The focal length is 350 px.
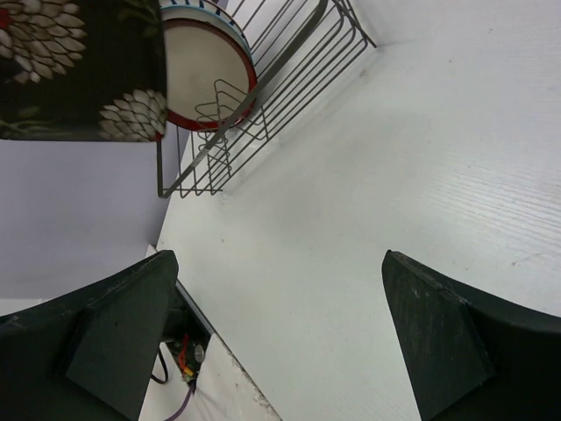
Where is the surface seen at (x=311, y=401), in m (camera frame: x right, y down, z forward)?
(0.040, 0.223, 0.397)

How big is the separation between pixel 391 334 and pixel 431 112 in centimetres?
22.3

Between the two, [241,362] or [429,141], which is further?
[241,362]

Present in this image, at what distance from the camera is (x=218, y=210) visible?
643 millimetres

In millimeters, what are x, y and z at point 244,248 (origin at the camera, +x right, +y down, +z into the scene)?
(-52, 63, 555)

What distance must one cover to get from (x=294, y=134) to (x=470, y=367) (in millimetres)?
451

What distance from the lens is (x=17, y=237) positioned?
0.715m

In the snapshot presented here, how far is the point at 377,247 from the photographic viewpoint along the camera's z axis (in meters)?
0.365

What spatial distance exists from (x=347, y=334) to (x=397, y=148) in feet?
0.681

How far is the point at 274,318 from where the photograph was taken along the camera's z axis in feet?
1.545

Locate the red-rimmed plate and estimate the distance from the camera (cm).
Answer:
[206,74], 56.3 cm

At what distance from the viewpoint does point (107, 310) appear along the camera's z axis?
9.1 cm

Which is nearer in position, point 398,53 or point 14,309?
point 398,53

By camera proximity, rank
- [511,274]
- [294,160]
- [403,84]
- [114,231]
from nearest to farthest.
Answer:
[511,274], [403,84], [294,160], [114,231]

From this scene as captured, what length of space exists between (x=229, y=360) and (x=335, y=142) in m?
0.365

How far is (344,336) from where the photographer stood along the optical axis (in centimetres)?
37.7

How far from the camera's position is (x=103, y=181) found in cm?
78.1

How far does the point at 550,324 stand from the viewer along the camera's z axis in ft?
0.224
